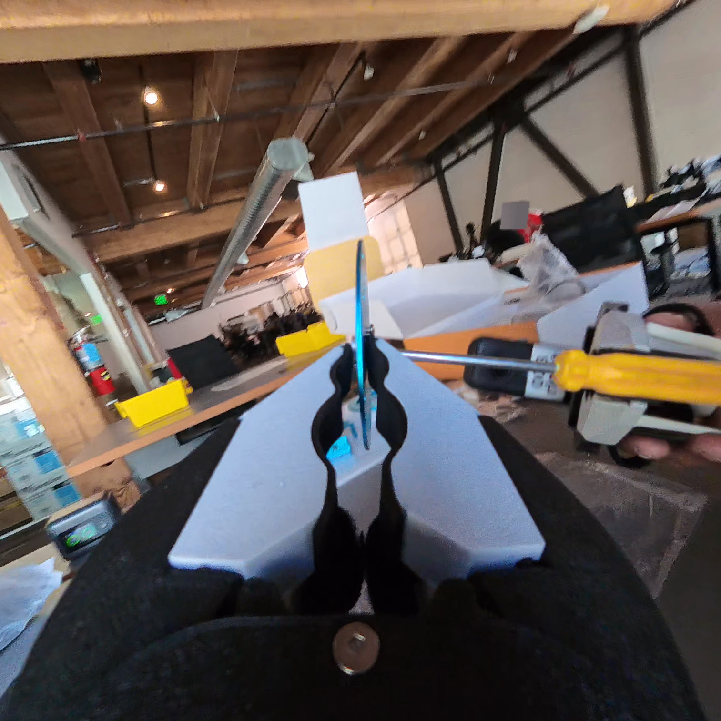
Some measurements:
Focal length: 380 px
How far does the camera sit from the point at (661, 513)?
roughly 24.8 cm
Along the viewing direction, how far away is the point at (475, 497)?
roughly 7.3 cm
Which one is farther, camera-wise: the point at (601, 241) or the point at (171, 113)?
the point at (171, 113)
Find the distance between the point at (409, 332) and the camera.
roughly 81.4 cm
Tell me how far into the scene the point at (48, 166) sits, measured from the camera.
roughly 467.2 cm
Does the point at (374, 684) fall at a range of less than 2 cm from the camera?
nope
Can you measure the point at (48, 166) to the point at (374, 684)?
roughly 629.0 cm
